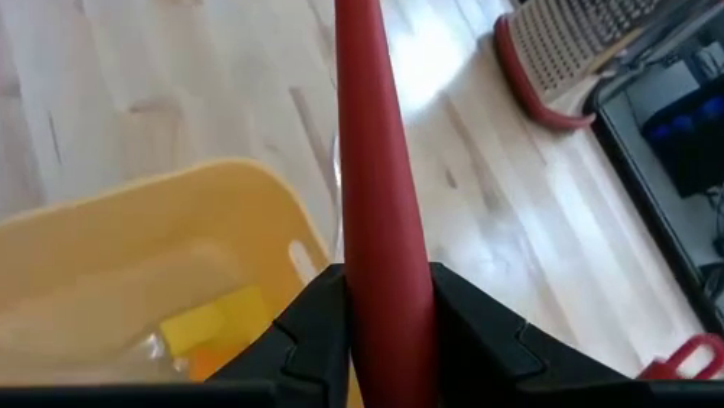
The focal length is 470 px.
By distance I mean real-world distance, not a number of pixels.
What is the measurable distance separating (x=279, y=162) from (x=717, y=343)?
0.879 ft

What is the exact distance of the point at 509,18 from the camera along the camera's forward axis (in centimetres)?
54.9

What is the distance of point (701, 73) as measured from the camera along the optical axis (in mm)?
2996

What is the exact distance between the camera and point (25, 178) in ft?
0.831

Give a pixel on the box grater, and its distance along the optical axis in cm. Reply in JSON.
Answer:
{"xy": [596, 35], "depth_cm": 46.6}

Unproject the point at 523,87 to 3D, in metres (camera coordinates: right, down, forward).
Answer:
(0.178, -0.128, 0.523)

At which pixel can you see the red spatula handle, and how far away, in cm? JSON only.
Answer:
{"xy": [366, 139], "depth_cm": 10.1}

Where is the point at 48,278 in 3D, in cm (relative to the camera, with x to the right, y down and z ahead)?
(-15.0, 3.6, 22.0)

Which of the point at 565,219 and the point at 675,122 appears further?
the point at 675,122

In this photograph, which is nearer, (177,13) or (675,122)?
(177,13)

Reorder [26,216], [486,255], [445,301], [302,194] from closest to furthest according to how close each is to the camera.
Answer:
[445,301] → [26,216] → [302,194] → [486,255]

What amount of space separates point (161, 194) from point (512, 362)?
19.2 cm

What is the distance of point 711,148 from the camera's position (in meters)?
2.662

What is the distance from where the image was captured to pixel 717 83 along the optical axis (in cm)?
265.0

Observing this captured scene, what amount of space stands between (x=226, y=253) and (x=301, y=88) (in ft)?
0.520

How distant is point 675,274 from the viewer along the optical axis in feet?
1.824

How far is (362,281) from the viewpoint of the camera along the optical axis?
8.8 cm

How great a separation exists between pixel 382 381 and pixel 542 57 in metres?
0.504

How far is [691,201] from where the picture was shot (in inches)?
112.86

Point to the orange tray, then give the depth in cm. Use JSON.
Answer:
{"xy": [64, 277], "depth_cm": 22.8}
